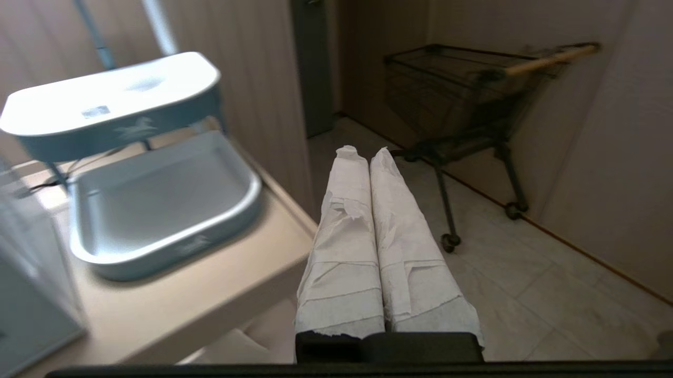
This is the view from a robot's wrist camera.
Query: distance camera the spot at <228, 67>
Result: Approximately 1.04 m
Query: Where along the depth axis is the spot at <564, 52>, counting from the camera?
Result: Approximately 1.33 m
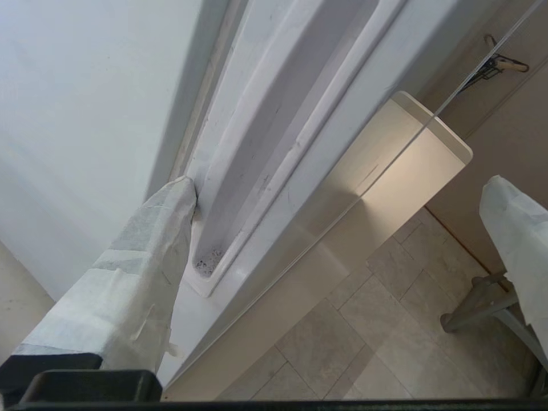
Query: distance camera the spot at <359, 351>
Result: Approximately 1.28 m
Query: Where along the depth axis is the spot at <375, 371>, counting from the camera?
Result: Approximately 1.27 m
